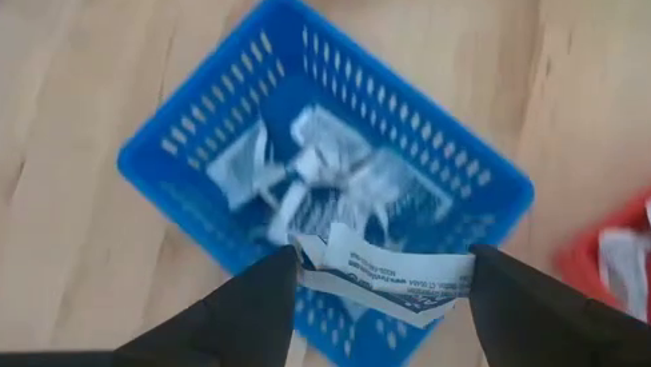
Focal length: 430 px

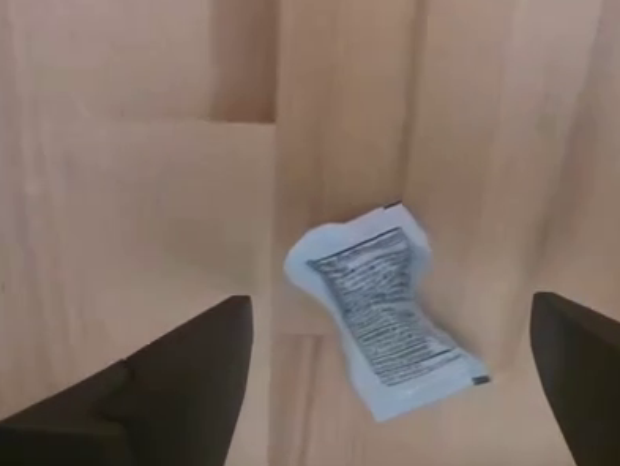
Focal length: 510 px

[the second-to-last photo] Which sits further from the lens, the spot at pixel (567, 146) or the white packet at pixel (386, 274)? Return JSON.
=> {"result": "spot at pixel (567, 146)"}
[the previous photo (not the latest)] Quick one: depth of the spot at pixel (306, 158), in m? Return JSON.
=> {"result_m": 0.227}
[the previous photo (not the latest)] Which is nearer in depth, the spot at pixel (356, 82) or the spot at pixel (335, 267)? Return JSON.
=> {"result": "spot at pixel (335, 267)"}
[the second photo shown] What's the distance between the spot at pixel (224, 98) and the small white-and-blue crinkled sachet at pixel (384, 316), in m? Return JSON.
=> {"result_m": 0.061}
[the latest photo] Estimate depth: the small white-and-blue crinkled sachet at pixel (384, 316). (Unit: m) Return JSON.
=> {"result_m": 0.122}
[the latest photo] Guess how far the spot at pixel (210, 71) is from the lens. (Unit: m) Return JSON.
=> {"result_m": 0.101}
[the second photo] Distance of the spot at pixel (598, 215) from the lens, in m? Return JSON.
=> {"result_m": 0.114}
